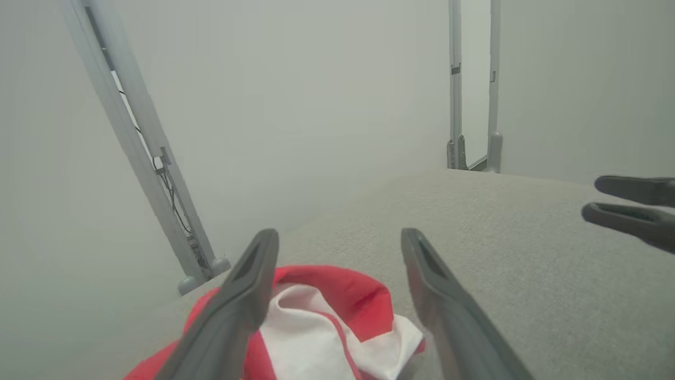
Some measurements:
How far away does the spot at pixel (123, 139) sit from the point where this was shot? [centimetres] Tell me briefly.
It's 53 cm away.
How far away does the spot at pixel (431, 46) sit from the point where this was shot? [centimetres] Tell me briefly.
It's 102 cm away.
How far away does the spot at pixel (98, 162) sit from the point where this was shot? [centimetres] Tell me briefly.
It's 51 cm away.
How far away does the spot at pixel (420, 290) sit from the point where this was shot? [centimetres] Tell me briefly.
It's 8 cm away.
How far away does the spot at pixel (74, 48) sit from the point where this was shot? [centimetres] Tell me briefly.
It's 47 cm away.
